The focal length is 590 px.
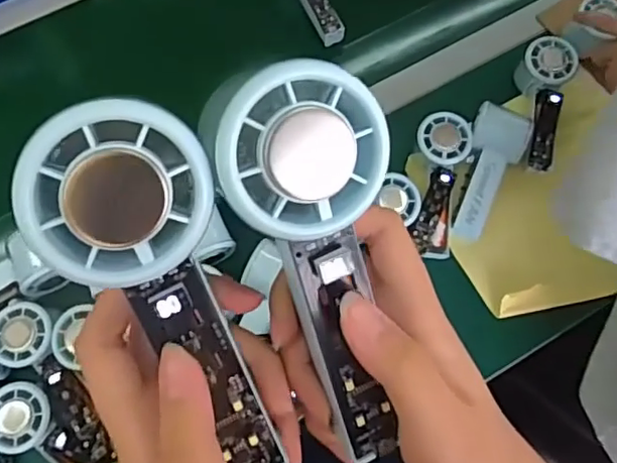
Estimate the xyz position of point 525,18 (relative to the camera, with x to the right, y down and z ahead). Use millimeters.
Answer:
(274, -270, 707)

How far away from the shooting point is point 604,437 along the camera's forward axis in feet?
1.929

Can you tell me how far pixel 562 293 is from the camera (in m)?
0.609

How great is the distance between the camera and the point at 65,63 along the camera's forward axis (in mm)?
796

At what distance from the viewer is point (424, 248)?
24.05 inches

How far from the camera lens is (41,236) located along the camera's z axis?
0.581ft

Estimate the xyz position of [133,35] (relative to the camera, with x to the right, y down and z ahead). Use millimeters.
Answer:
(-243, -272, 777)

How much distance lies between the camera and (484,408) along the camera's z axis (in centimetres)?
23.1

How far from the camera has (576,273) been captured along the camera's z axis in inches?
23.86

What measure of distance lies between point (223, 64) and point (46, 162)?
0.640 m

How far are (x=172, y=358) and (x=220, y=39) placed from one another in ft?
2.098

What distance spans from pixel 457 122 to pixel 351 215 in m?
0.455

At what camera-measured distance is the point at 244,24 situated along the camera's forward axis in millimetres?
745

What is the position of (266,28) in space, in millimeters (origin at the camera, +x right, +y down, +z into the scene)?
(-55, -268, 737)

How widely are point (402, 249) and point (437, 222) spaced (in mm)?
391

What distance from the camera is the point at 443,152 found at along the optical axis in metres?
0.613
